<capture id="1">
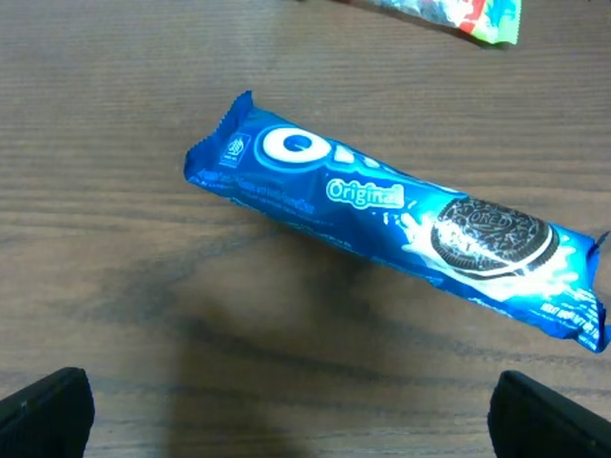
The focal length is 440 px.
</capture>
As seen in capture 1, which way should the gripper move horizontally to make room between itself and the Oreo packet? left
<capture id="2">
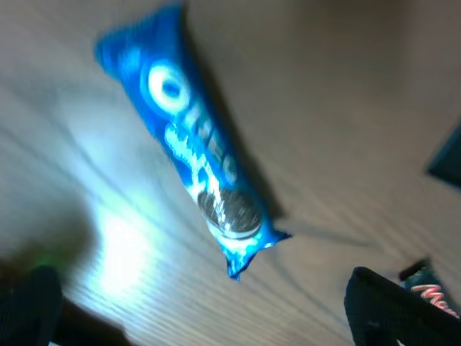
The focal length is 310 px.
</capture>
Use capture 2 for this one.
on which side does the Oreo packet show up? left
